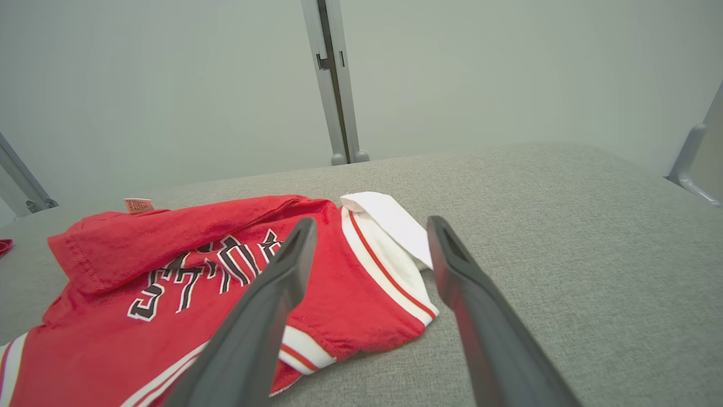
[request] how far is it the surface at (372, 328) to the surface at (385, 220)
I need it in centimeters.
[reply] 9.0 centimeters.
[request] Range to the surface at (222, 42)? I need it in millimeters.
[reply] 661 millimeters.
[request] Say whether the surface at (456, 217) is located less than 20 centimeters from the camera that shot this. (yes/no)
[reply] No.
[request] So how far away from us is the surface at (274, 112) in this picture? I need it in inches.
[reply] 29.7 inches.
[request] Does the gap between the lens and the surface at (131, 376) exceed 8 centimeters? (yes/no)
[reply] Yes.
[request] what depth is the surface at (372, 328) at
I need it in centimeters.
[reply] 18.0 centimeters.
